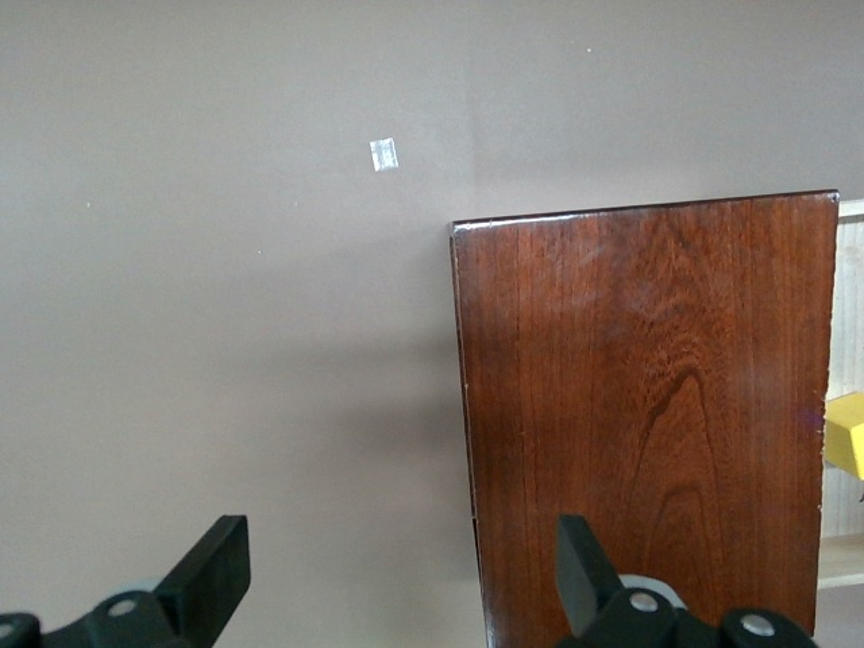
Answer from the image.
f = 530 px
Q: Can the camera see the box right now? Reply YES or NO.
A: YES
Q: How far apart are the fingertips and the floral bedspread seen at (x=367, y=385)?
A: no floral bedspread in this image
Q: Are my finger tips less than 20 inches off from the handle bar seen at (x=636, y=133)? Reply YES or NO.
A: no handle bar in view
